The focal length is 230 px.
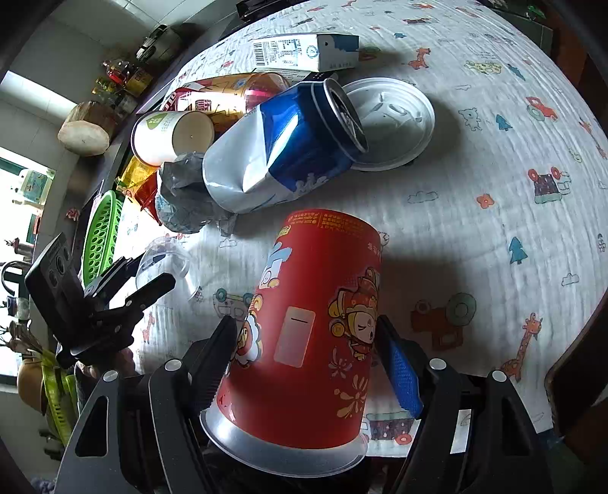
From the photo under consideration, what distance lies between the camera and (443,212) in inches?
5.80

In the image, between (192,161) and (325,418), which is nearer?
(325,418)

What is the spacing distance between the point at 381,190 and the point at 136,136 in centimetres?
27.1

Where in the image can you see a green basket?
(101, 236)

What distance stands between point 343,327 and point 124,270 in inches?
10.46

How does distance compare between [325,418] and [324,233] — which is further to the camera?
[324,233]

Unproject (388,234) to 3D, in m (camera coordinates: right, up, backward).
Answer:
(0.062, 0.018, -0.163)

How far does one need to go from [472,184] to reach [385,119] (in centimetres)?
9.3

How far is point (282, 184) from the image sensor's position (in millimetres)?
154

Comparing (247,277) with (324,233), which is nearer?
(324,233)

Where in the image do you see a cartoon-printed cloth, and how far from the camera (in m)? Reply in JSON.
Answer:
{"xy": [494, 228], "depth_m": 0.128}

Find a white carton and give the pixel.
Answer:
(304, 51)

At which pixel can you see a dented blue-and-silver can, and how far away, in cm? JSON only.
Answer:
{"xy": [281, 152], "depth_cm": 13.9}

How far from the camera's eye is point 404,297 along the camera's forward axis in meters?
0.150

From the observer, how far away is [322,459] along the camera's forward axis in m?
0.062

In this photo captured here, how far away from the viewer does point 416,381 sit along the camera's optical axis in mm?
65

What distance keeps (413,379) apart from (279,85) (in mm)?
244

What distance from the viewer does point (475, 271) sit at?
0.430ft

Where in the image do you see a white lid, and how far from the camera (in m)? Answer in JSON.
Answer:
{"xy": [395, 122], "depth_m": 0.167}

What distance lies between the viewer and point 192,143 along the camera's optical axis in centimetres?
19.3

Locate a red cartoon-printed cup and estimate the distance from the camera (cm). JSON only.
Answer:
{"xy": [315, 327], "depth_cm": 8.8}

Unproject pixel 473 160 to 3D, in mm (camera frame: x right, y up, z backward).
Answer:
(138, 80, -140)

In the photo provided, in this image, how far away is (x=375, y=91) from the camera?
0.170 m
